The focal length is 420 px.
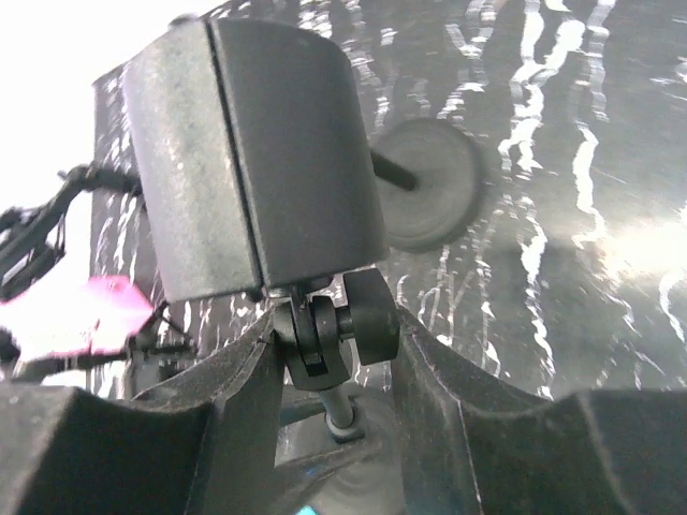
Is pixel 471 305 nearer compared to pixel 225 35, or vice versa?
pixel 225 35

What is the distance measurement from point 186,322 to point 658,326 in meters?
0.505

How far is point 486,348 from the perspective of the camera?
329mm

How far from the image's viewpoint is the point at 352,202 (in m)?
0.106

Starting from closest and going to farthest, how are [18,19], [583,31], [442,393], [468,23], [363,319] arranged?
[442,393] < [363,319] < [583,31] < [468,23] < [18,19]

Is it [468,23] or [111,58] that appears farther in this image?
[111,58]

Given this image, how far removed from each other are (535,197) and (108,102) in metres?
0.714

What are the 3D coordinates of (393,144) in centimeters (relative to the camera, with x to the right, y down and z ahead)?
(4.3, -10.3, 36.8)

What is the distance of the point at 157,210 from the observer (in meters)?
0.101

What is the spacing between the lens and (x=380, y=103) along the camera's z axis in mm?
398

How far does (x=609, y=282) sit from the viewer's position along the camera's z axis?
284 mm

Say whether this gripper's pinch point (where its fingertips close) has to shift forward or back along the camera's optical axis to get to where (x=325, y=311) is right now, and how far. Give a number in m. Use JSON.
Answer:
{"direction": "back", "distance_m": 0.023}

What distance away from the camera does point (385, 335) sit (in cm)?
12.4

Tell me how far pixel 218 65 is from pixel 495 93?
0.300 m

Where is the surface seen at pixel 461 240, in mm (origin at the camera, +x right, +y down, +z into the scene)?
(96, -17, 346)

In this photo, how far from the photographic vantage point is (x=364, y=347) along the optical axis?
126mm

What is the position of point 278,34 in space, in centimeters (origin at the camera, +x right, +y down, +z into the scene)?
(-1.5, -5.2, 9.6)

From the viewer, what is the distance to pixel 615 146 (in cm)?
28.6

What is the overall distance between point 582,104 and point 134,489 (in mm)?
348

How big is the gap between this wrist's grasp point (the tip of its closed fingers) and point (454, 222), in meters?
0.212

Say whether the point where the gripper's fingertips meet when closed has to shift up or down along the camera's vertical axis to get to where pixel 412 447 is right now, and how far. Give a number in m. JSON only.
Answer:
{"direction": "down", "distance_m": 0.023}

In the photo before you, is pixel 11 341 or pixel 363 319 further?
pixel 11 341

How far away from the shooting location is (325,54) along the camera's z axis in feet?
0.335

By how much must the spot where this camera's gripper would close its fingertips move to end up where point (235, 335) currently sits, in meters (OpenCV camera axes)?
(-0.127, 0.067, 0.350)

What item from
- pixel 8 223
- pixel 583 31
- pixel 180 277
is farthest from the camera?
pixel 583 31

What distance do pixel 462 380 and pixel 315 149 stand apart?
0.200ft

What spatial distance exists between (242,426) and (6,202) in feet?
2.678
